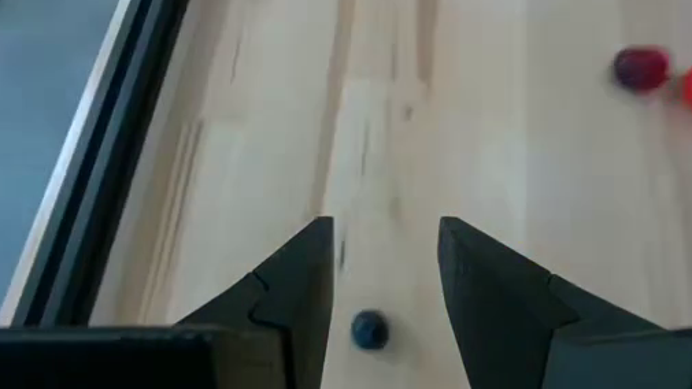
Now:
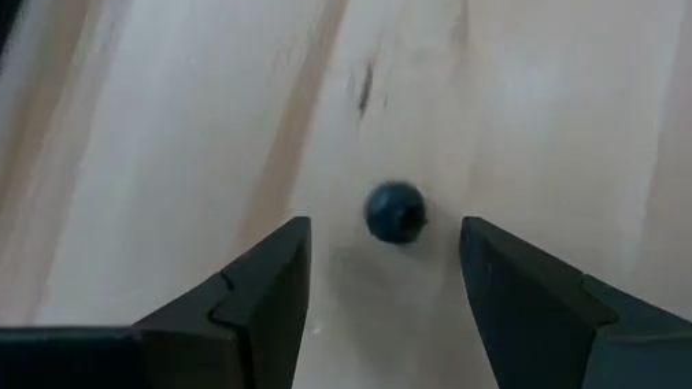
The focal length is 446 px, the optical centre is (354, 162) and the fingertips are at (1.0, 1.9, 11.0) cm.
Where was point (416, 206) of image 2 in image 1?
[382, 324]
